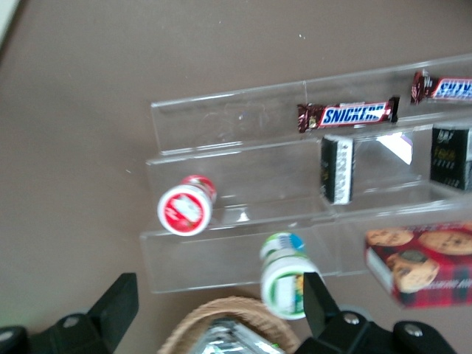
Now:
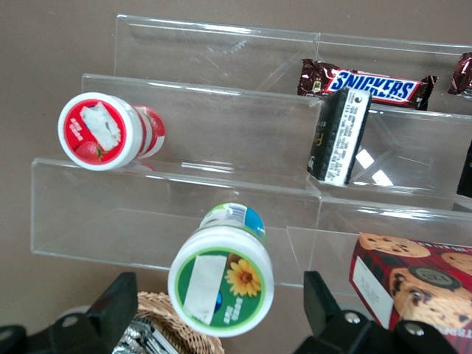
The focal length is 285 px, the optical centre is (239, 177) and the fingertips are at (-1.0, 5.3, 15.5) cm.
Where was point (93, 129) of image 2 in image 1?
[182, 211]
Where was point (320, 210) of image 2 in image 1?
[337, 222]
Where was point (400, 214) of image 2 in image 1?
[391, 213]
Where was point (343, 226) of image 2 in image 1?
[355, 227]
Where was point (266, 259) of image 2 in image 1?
[312, 265]
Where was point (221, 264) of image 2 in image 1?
[291, 280]
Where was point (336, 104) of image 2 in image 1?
[331, 152]
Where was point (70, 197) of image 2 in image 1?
[171, 253]
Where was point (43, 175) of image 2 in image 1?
[151, 244]
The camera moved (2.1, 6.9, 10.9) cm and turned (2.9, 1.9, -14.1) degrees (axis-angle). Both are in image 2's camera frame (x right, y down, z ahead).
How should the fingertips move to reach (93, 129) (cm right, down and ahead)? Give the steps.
In image 1: (182, 211)
Lens distortion: small
Corrected for the turn = (182, 211) rotated by (-2.9, -1.9, 14.1) degrees = (163, 210)
Parallax in y = 210 - 129 = 81 px
Pixels from centre = 210 - 177 = 33 px
Depth = (focal length · move down - pixels from centre · move ahead) / parallax = (285 · 6.9 - 33 · 10.9) / 81 = (1966.5 - 359.7) / 81 = 1606.8 / 81 = 19.8 cm
Right of the camera = (x - centre x) · depth / focal length = (93 - 239) · 19.8 / 285 = -10.1 cm
Down from the camera = (y - centre y) · depth / focal length = (129 - 177) · 19.8 / 285 = -3.3 cm
From the fingertips = (right, down, depth) - fingertips = (-10.1, -3.3, 19.8) - (-1.0, 5.3, 15.5) = (-9.1, -8.6, 4.3) cm
Between the fingers? no
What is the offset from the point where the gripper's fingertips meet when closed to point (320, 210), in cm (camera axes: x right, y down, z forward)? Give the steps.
In image 1: (337, 222)
Lens distortion: small
Corrected for the turn = (337, 222) rotated by (-2.9, -1.9, 14.1) degrees = (312, 258)
Parallax in y = 258 - 210 = 48 px
Pixels from centre = 258 - 177 = 81 px
Depth = (focal length · move down - pixels from centre · move ahead) / parallax = (285 · 6.9 - 81 · 10.9) / 48 = (1966.5 - 882.9) / 48 = 1083.6 / 48 = 22.6 cm
Right of the camera = (x - centre x) · depth / focal length = (320 - 239) · 22.6 / 285 = 6.4 cm
Down from the camera = (y - centre y) · depth / focal length = (210 - 177) · 22.6 / 285 = 2.6 cm
From the fingertips = (right, down, depth) - fingertips = (6.4, 2.6, 22.6) - (-1.0, 5.3, 15.5) = (7.4, -2.7, 7.1) cm
Between the fingers? no
